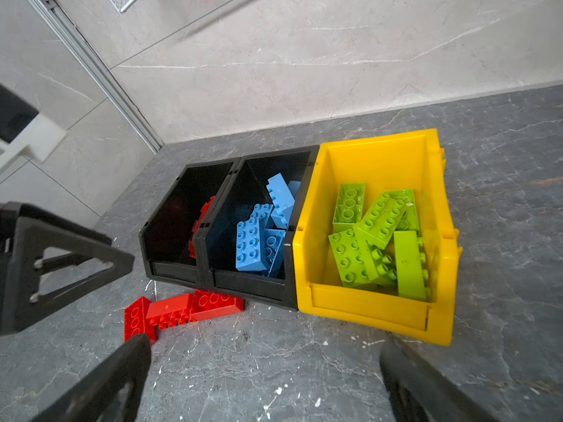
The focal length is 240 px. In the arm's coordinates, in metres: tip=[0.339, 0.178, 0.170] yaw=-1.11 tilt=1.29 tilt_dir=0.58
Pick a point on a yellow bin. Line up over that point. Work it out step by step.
Yellow bin: at (364, 310)
Going straight down, the gripper lands at: (336, 408)
Offset right in the picture ~ 0.043 m
Offset up in the picture ~ 0.055 m
Picture right, in the arm's axes = (cos(yaw), sin(yaw)) = (cos(-1.11), sin(-1.11)) = (0.445, -0.896)
Picture up, in the arm's axes = (-sin(yaw), cos(yaw)) = (0.896, 0.445)
Move = offset right * picture right + offset up * picture up = 0.043 * (0.445, -0.896) + 0.055 * (0.896, 0.445) = (0.068, -0.014) m
New position = tip + move = (0.339, 0.178) + (0.068, -0.014) = (0.407, 0.164) m
Distance to move = sqrt(0.068**2 + (-0.014)**2) = 0.069 m
Lined up before the move (within 0.02 m)? 0.069 >= 0.02, so no
